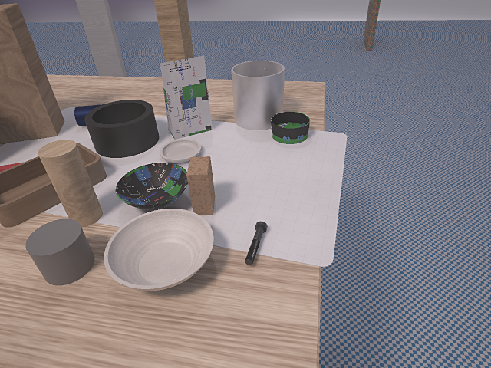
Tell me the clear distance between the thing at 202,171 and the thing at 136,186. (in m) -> 0.005 metres
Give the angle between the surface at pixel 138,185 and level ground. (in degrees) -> 47 degrees
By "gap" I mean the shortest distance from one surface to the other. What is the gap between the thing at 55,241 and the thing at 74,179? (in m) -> 0.031 metres
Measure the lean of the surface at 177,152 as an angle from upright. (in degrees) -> 90 degrees
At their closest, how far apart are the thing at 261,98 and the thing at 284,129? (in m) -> 0.006 metres
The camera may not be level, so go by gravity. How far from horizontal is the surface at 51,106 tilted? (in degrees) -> 90 degrees
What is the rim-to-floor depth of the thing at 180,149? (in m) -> 0.007 metres
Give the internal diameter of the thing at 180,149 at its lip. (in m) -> 0.051 metres
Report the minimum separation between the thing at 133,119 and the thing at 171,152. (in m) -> 0.025 metres
